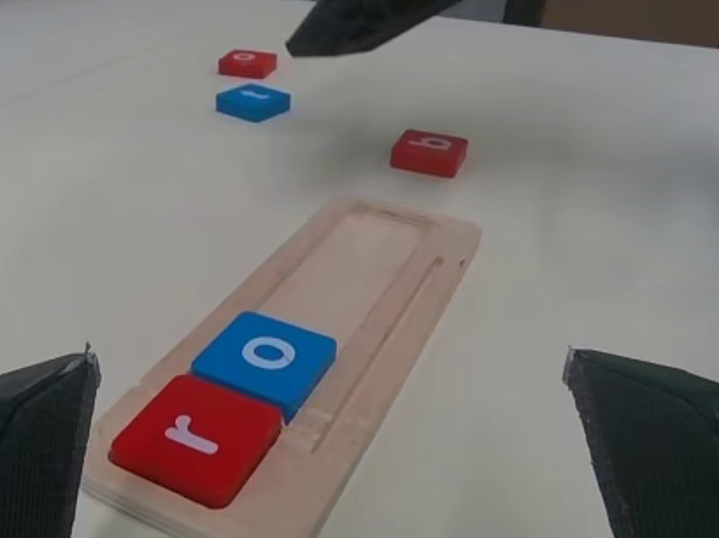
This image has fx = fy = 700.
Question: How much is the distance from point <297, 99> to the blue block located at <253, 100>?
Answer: That's roughly 0.037 m.

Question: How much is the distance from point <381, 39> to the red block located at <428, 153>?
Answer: That's roughly 0.075 m.

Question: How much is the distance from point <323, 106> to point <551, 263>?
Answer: That's roughly 0.192 m.

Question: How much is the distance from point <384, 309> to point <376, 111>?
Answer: That's roughly 0.210 m.

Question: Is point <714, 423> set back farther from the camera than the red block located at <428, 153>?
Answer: No.

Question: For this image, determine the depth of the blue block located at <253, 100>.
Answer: 0.385 m.

